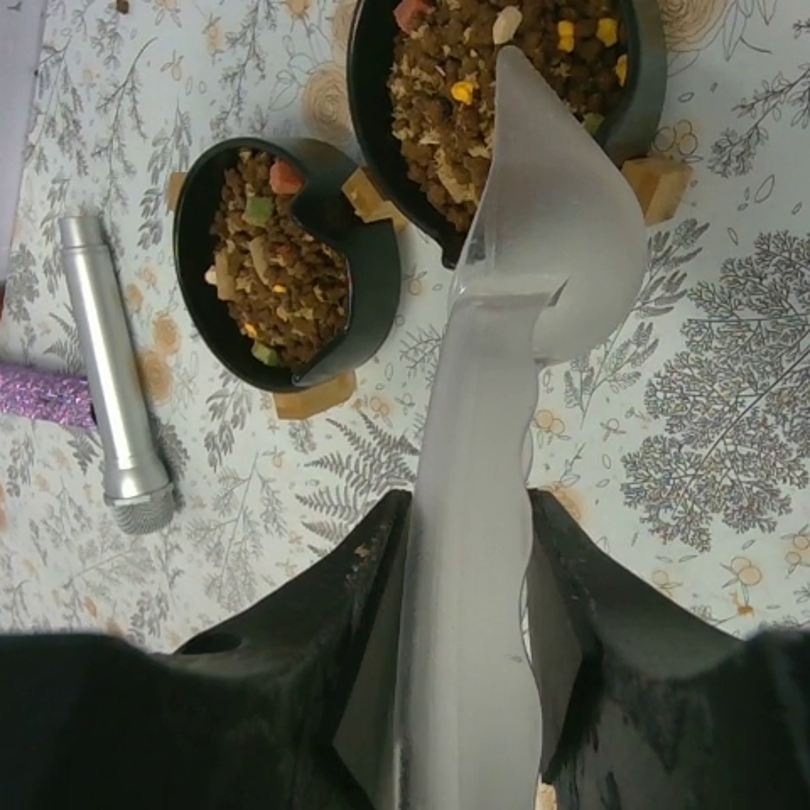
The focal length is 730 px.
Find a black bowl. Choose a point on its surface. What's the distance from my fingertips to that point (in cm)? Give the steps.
Where the fingertips would meet: at (468, 503), depth: about 14.9 cm
Black bowl: at (363, 240), depth: about 34.1 cm
Ahead = object depth - fingertip depth = 34.1 - 14.9 = 19.2 cm
Right of the fingertips: about -5.0 cm
Down from the fingertips: about -9.9 cm
Straight-line distance = sqrt(ahead^2 + right^2 + down^2) = sqrt(19.2^2 + (-5.0)^2 + (-9.9)^2) = 22.2 cm
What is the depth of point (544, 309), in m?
0.158
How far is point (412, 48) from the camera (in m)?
0.291
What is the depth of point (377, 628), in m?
0.091
